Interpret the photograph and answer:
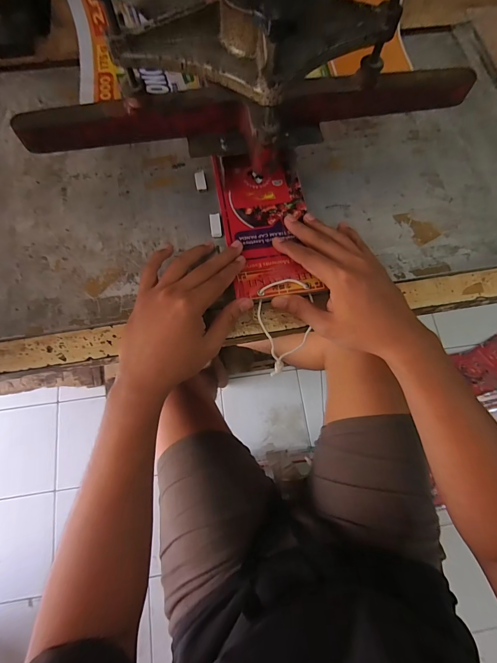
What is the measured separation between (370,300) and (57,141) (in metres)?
0.362

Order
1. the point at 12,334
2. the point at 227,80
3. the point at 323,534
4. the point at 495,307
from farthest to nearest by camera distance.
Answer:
the point at 495,307
the point at 323,534
the point at 12,334
the point at 227,80

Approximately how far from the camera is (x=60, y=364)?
1.107 ft

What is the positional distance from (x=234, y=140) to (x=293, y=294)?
0.635 ft

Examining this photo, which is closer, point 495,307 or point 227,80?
point 227,80

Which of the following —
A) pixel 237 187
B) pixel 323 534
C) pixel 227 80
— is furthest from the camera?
pixel 323 534

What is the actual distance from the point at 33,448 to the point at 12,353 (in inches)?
42.78

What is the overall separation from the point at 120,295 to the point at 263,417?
93.7 centimetres

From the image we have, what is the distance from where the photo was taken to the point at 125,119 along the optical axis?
12.80 inches

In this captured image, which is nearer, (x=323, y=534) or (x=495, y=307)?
(x=323, y=534)

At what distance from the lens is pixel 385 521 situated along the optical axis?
45.2cm

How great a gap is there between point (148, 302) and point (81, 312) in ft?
0.296

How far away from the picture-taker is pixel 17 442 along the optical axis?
1.151m

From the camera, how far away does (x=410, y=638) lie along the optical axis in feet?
0.967

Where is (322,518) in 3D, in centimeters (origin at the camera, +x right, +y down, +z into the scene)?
(11.1, 28.2, 47.7)

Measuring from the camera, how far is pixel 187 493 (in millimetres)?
504

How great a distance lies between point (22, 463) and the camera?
1153 mm

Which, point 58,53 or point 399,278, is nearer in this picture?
point 399,278

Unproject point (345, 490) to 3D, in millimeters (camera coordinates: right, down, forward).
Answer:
(146, 238, 477)

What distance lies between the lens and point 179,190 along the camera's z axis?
15.49 inches

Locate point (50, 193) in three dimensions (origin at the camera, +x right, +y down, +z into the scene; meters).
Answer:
(-0.243, -0.170, 0.390)

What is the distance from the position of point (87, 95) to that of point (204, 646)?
2.459ft

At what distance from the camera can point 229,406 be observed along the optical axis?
1.201 metres
